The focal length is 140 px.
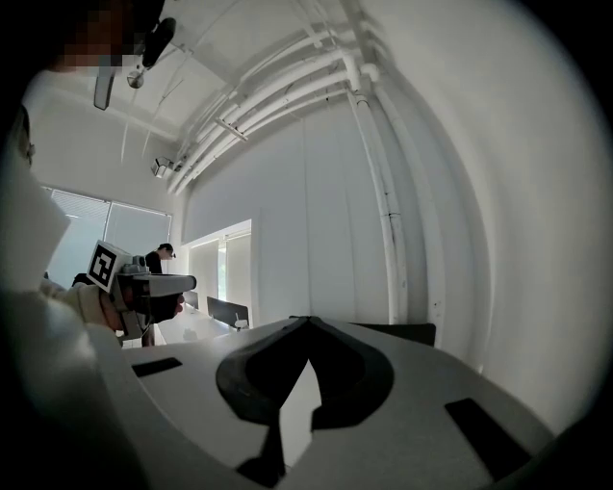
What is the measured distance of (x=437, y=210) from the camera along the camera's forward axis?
590 mm

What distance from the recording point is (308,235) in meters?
1.026

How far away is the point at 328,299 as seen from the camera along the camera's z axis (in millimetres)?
902

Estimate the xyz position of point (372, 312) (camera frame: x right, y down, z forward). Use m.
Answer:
(0.388, 0.394, 0.762)

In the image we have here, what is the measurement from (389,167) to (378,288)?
0.718 metres

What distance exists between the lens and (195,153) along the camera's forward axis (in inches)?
61.11

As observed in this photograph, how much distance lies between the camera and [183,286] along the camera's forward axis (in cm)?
20.1

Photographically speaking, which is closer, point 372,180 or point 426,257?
point 426,257

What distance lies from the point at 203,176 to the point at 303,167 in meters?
2.317

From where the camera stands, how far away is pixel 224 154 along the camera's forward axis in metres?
1.935

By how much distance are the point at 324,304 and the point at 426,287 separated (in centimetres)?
61.2

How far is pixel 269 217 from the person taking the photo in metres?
1.230

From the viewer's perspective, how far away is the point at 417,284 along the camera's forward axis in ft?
2.100

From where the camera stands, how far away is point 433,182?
61.6 centimetres

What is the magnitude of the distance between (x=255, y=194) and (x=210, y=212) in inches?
39.71

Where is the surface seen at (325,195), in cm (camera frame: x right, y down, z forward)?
(13.5, -34.7, 99.3)

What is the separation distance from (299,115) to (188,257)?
3.158m

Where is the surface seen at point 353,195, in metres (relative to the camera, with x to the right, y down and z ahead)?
(0.306, -0.320, 0.895)

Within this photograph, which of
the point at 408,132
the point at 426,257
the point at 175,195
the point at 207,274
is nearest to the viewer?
the point at 426,257

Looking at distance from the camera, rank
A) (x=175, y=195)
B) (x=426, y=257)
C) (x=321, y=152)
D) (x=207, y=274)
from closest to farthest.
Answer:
(x=426, y=257), (x=321, y=152), (x=207, y=274), (x=175, y=195)

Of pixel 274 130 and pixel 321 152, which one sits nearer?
pixel 321 152

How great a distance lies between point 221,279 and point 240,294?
44.6cm

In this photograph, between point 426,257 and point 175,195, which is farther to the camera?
point 175,195
